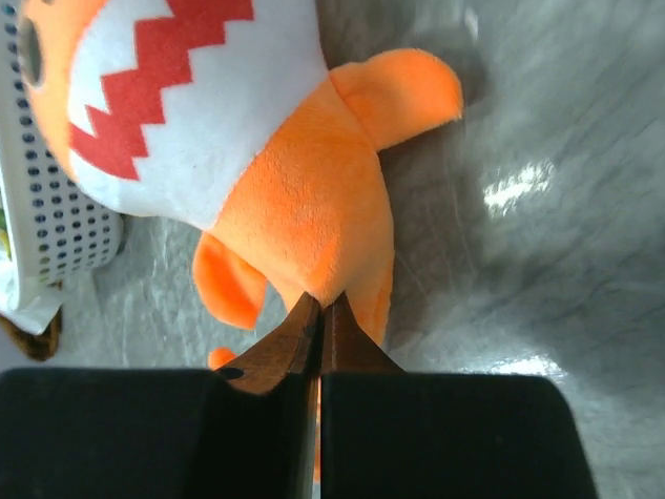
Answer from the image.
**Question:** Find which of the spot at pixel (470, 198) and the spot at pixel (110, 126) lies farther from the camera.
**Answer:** the spot at pixel (470, 198)

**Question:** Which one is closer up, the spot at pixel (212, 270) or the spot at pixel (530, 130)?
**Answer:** the spot at pixel (530, 130)

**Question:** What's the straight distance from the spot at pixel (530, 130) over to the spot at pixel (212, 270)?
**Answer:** 122 mm

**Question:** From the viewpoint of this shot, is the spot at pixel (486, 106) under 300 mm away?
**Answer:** yes

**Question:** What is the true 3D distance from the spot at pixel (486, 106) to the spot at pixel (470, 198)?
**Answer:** 31 mm

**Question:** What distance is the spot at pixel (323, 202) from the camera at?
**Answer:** 124 mm

